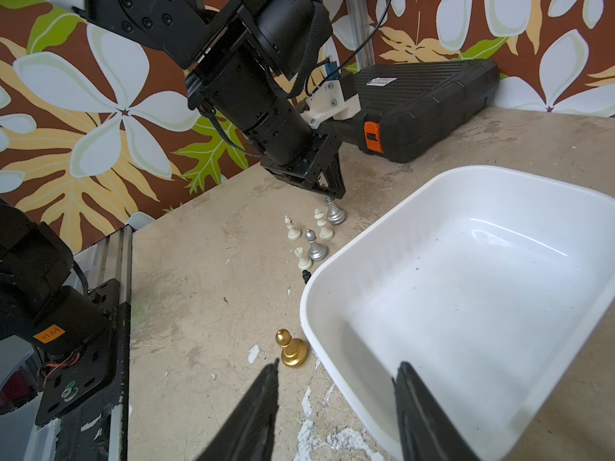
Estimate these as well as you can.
Scanning the photo from top to bottom, do you reach the orange latch before the gold pawn?
1. yes
2. no
Answer: 1
Where should a text box go to avoid covering the black case located at (419, 104), right or left?
1. left
2. right
Answer: 1
If the camera focused exactly on the gold pawn, would the orange latch be blurred because it lies in front of the focus or behind the focus?
1. behind the focus
2. in front of the focus
Answer: 1
Suppose a sheet of paper hides the photo's right half. Would most of the black case located at (419, 104) be hidden?
1. yes
2. no
Answer: 1
